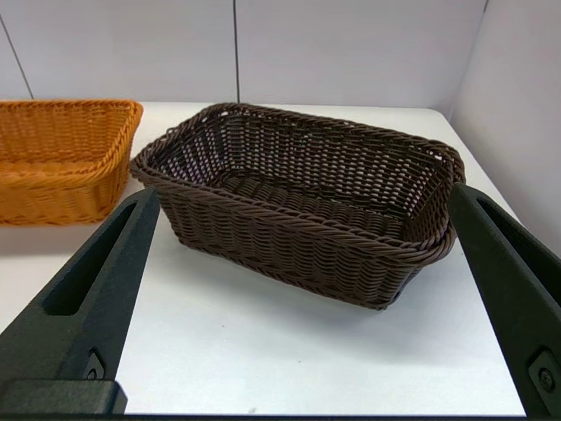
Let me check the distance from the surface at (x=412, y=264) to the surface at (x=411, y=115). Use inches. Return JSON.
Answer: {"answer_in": 17.3}
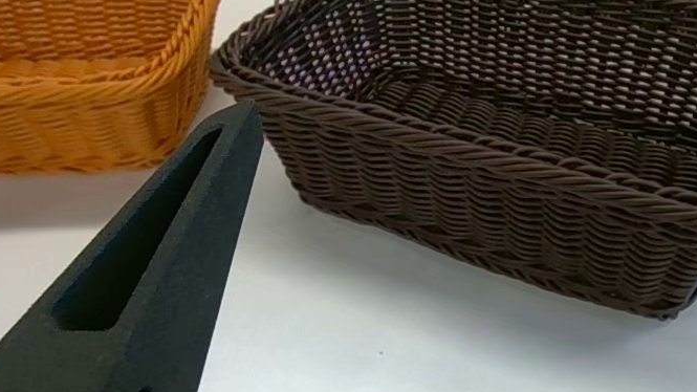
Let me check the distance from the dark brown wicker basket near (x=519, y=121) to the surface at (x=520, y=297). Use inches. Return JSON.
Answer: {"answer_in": 5.1}
